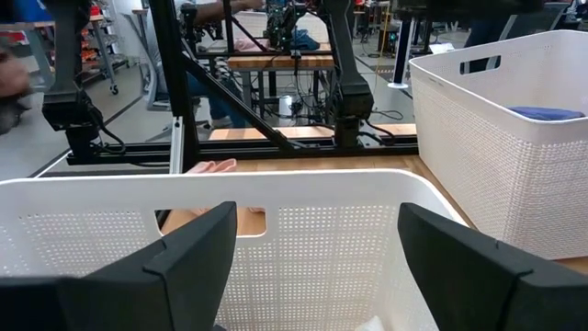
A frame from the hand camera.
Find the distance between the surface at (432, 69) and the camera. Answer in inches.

24.0

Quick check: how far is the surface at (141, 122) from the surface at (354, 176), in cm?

327.8

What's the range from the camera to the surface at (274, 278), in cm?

24.1

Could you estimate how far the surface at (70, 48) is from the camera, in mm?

608

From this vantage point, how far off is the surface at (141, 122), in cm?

304.4

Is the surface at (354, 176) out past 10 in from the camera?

No.

